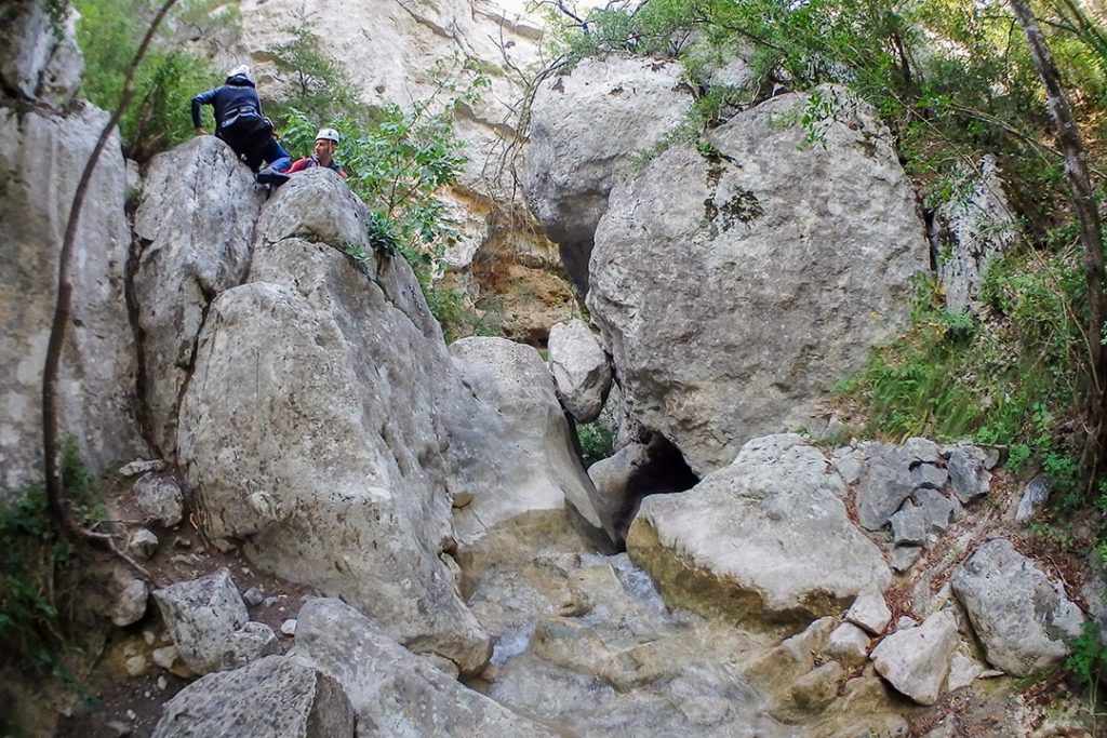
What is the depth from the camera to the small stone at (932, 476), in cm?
622.7
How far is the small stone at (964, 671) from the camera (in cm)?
503.9
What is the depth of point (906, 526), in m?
6.008
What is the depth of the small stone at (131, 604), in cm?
448.8
